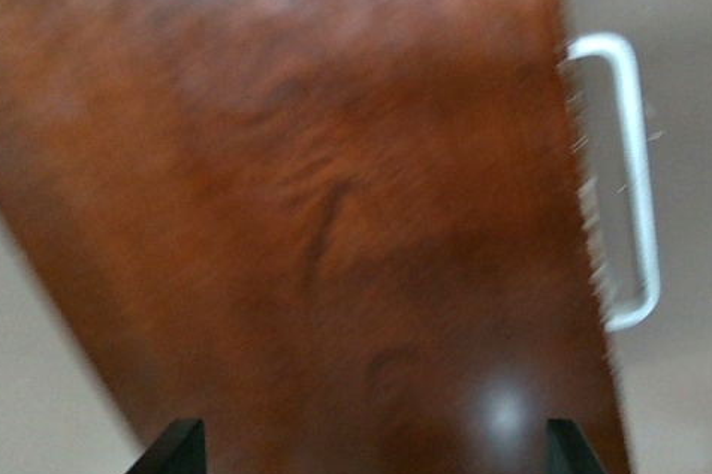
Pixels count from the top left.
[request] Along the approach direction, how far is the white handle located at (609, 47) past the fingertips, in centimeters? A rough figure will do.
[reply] Roughly 27cm ahead of the tips.
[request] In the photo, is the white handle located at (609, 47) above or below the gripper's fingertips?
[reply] The white handle located at (609, 47) appears above the gripper's fingertips in the photo.
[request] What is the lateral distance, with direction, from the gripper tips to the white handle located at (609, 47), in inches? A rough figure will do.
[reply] Roughly 6in to the right.
